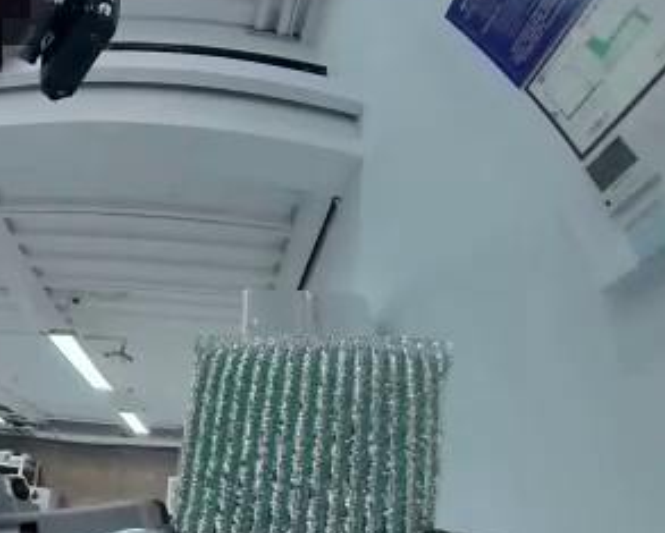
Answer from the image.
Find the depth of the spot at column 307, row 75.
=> ~1.578 metres
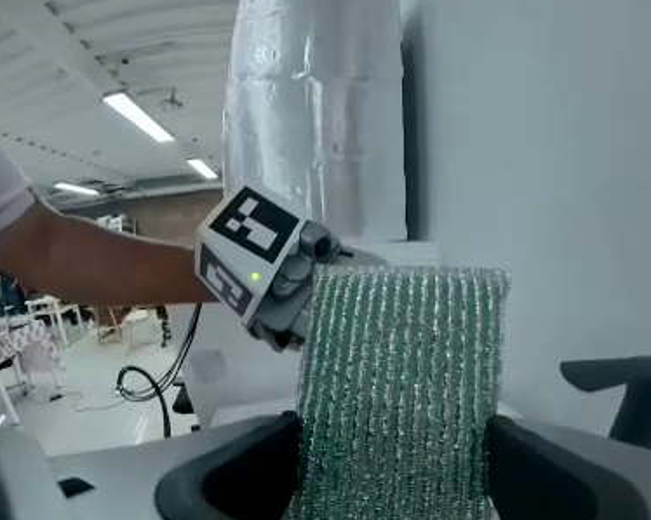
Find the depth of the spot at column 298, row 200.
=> ~0.502 metres
